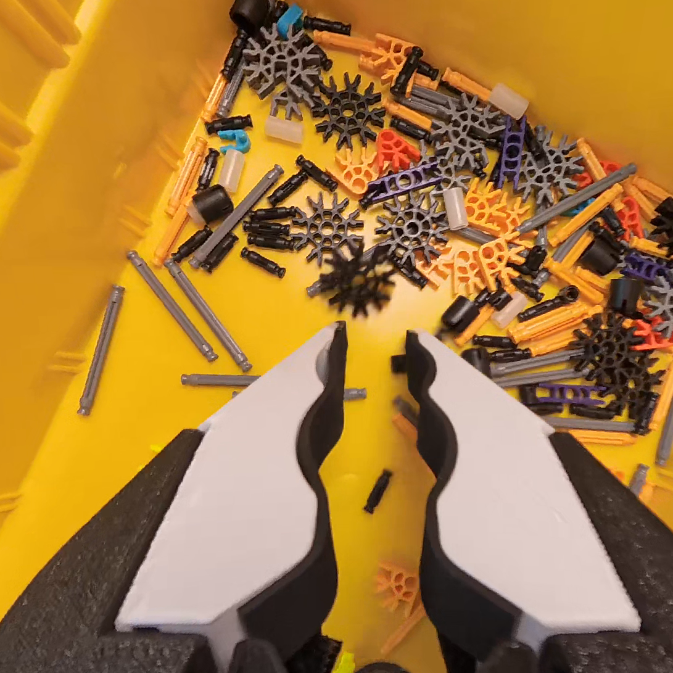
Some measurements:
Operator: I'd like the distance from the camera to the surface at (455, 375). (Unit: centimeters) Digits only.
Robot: 11.0
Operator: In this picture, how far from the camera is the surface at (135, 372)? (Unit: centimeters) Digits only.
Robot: 16.1
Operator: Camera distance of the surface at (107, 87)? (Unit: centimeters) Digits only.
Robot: 12.9
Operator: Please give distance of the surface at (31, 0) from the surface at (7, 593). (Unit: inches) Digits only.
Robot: 6.2
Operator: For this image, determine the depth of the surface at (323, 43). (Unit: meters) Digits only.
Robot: 0.165
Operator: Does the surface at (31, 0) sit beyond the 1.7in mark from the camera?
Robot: yes
